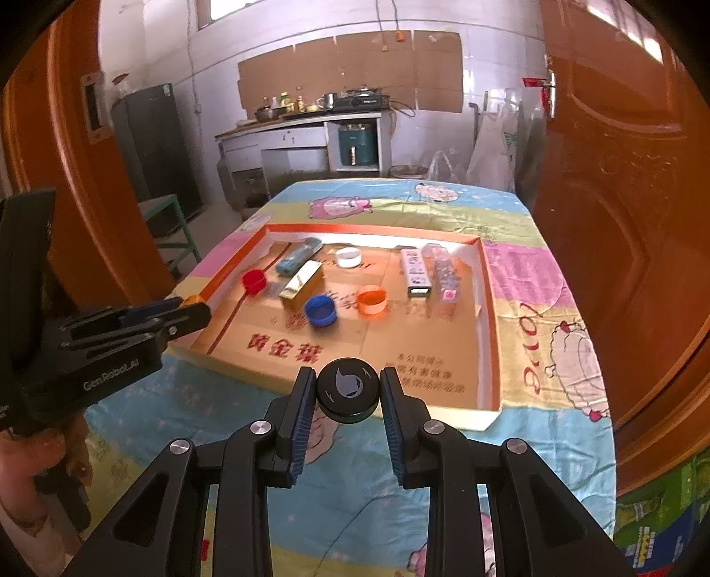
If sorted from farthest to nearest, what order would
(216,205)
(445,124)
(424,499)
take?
(216,205)
(445,124)
(424,499)

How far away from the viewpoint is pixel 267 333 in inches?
10.26

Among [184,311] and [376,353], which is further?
[376,353]

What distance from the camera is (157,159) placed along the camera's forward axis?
69.34 inches

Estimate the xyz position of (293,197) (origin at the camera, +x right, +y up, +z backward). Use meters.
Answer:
(-0.124, 0.232, -0.555)

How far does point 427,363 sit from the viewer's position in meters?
0.220

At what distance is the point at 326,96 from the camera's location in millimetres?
1591

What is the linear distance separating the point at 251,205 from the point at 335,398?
2.214 metres

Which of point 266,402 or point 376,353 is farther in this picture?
point 376,353

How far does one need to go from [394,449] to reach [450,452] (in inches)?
0.79

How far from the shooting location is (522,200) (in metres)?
1.218

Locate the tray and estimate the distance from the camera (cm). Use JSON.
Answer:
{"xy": [443, 336], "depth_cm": 23.8}

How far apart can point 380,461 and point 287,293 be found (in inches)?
6.98

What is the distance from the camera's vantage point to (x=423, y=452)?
7.2cm

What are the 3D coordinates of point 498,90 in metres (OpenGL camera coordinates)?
(1.045, 1.510, -1.278)

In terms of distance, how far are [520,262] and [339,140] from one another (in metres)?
1.604

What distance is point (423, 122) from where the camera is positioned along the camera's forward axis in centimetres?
158.8

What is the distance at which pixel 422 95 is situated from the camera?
4.847 ft
